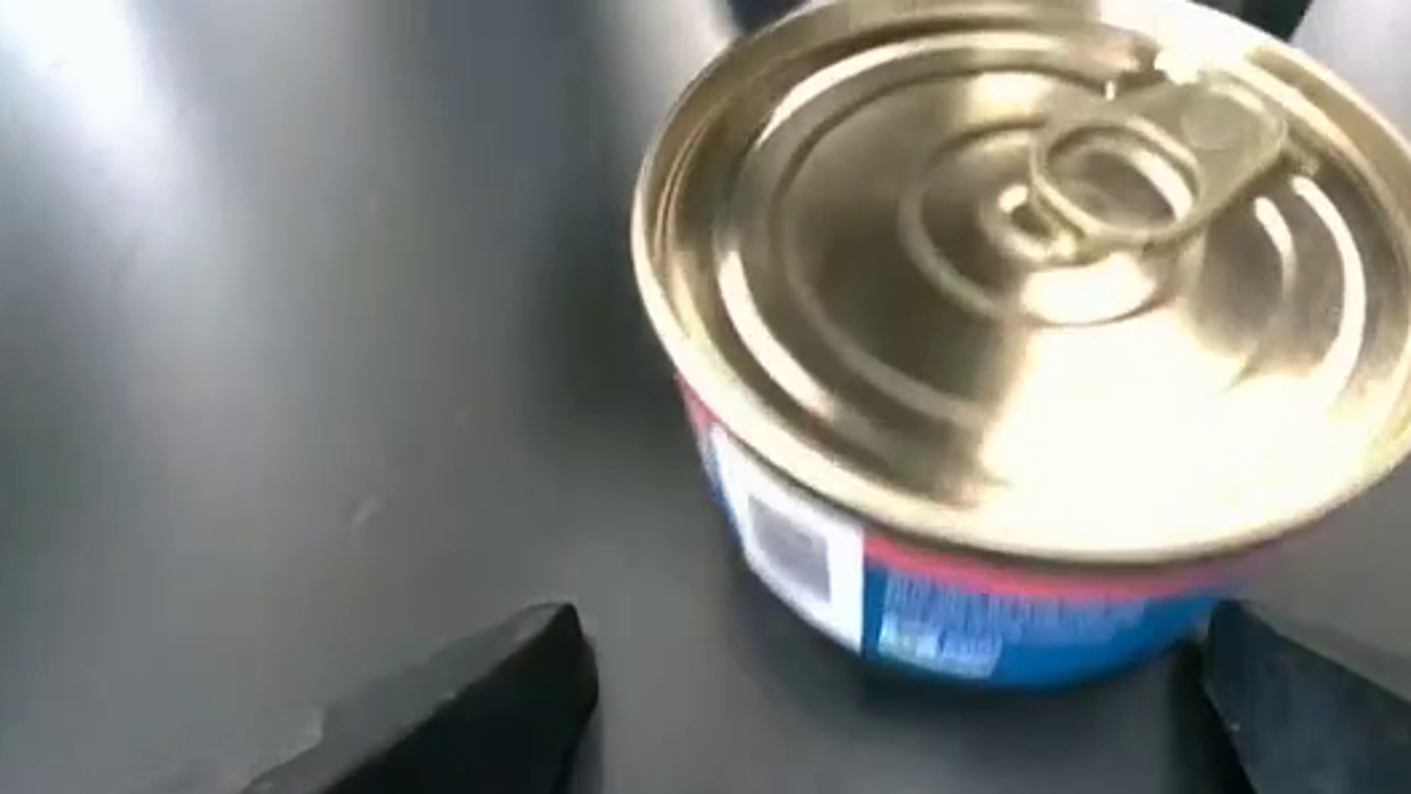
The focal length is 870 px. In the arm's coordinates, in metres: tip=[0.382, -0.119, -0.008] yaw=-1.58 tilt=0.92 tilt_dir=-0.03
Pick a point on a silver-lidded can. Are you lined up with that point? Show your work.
Silver-lidded can: pixel (1054, 257)
Going straight down, the gripper lands at: (899, 634)
Gap right in the picture ≈ 0.012 m
Gap up in the picture ≈ 0.020 m
Picture right, in the arm's axes = (cos(yaw), sin(yaw)) = (cos(-1.58), sin(-1.58)) = (-0.009, -1.000)
Picture up, in the arm's axes = (-sin(yaw), cos(yaw)) = (1.000, -0.009)
Move = gap right × picture right + gap up × picture up = 0.012 × (-0.009, -1.000) + 0.020 × (1.000, -0.009) = (0.020, -0.012) m
Goal = tip + move = (0.382, -0.119) + (0.020, -0.012) = (0.402, -0.131) m
Length of the move = √(0.020² + (-0.012)²) = 0.023 m
Lined up (within 0.02 m)? 0.023 ≥ 0.02, so no
